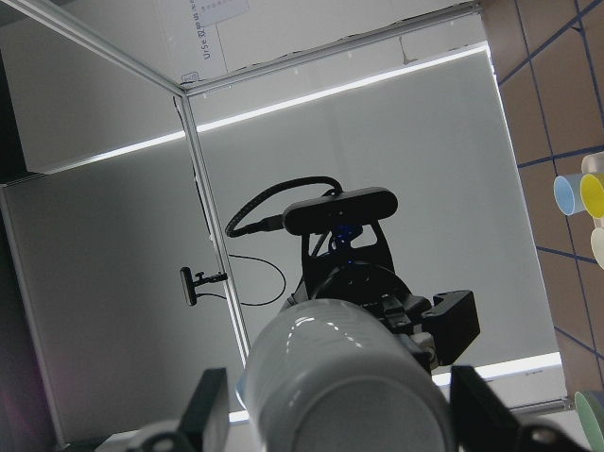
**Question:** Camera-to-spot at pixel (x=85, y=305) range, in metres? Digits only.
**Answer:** 2.54

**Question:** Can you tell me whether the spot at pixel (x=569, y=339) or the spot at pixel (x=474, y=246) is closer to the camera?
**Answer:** spot at pixel (x=569, y=339)

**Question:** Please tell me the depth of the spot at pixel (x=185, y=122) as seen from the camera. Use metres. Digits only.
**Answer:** 1.30

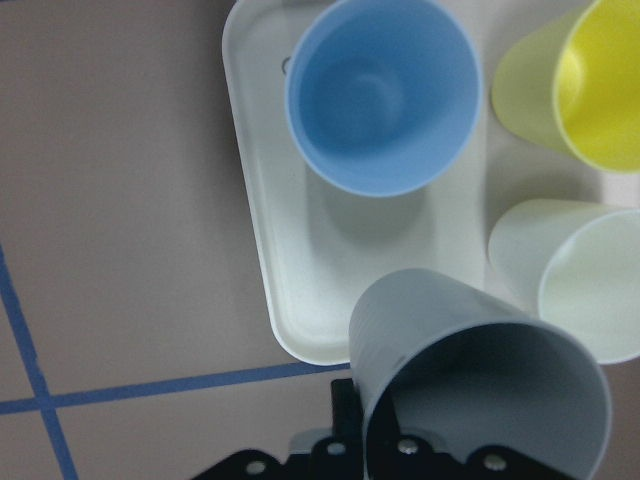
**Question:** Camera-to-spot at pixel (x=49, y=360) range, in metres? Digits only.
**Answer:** 0.31

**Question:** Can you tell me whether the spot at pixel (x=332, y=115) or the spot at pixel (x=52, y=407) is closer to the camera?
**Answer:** spot at pixel (x=332, y=115)

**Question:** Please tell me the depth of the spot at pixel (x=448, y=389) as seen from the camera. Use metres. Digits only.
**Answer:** 0.21

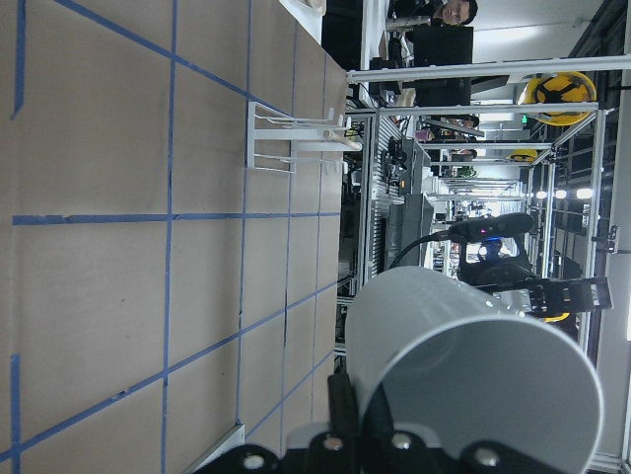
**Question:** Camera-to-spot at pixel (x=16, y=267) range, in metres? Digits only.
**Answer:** 0.46

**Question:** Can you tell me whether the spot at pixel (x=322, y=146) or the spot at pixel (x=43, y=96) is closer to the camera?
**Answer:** spot at pixel (x=43, y=96)

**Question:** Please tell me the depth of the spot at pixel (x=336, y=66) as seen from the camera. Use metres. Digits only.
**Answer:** 1.44

